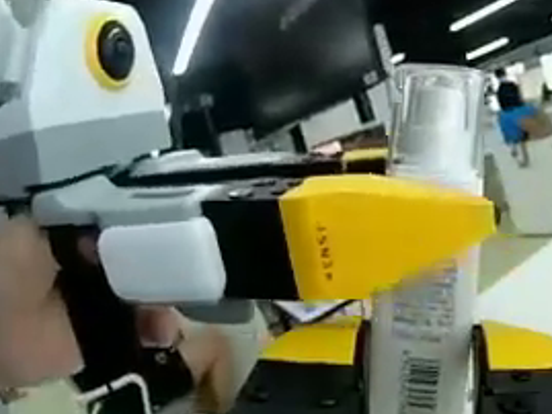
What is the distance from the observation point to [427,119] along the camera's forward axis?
105 mm

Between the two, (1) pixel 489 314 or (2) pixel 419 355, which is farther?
(1) pixel 489 314

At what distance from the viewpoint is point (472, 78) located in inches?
4.08

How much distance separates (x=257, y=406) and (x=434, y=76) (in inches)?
3.56

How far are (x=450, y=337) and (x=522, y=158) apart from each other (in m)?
3.050

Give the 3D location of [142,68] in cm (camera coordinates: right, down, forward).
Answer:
(-5.6, -5.1, 16.2)

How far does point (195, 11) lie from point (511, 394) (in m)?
3.680

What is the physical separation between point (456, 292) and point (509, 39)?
5.593 meters

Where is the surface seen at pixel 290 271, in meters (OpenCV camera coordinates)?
(0.003, 0.015, 0.098)

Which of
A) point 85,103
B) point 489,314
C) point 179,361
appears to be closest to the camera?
point 85,103

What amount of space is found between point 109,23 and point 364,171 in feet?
0.353

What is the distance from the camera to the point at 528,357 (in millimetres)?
81

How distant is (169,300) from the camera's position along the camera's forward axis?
0.105 meters

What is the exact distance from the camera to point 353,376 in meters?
0.086

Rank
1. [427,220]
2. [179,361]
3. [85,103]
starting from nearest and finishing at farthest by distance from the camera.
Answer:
[427,220], [85,103], [179,361]

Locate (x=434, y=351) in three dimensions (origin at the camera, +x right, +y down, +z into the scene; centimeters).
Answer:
(3.6, 3.7, 9.9)

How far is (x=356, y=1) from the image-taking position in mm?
571

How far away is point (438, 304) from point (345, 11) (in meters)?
0.597

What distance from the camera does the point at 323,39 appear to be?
69.4 cm

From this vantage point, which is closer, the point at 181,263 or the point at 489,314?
the point at 181,263

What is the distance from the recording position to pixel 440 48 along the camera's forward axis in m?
4.811

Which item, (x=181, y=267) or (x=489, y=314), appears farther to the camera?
(x=489, y=314)

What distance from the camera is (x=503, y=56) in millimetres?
4574
